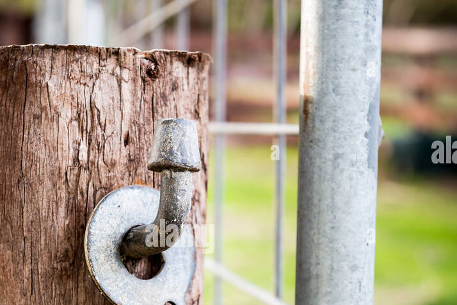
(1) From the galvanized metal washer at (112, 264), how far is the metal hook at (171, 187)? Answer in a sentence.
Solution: A string stretched from the galvanized metal washer at (112, 264) to the metal hook at (171, 187) would measure 5.1 cm.
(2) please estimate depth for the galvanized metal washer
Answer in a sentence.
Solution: The z-distance from the camera to the galvanized metal washer is 49.2 cm.
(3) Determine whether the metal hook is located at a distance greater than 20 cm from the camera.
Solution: yes
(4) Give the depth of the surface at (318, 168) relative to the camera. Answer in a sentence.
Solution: The camera is separated from the surface at (318, 168) by 53.4 cm.
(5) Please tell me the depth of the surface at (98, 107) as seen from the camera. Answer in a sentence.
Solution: From the lens, the surface at (98, 107) is about 49.6 cm away.
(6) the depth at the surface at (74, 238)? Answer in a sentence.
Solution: The surface at (74, 238) lies at roughly 49.8 cm from the camera.
